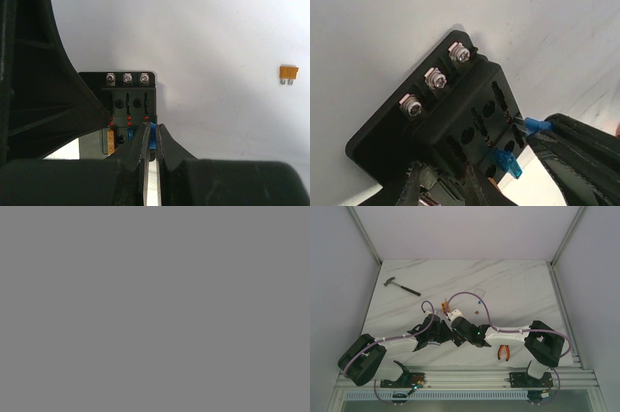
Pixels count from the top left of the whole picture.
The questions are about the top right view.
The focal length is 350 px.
For this frame, decide whether the end effector is aligned with the fuse box @ (463, 117) to within 0.04 meters. Yep.
how far forward must the claw go to be level with the fuse box @ (463, 117) Roughly 0.009 meters.
